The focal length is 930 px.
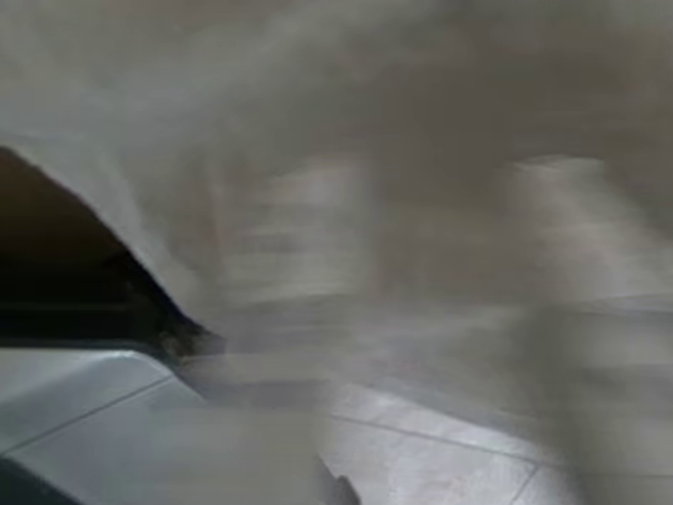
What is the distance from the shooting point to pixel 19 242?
2.199ft

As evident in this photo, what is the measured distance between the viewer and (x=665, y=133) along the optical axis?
0.679 feet

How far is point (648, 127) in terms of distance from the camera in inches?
8.06

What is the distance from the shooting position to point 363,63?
198 mm

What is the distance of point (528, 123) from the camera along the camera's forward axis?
0.654 feet

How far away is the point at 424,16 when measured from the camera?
19.6 centimetres

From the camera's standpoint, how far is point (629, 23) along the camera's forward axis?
0.191m

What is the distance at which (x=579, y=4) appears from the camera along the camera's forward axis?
0.190 metres

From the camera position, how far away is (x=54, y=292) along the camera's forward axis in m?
0.483
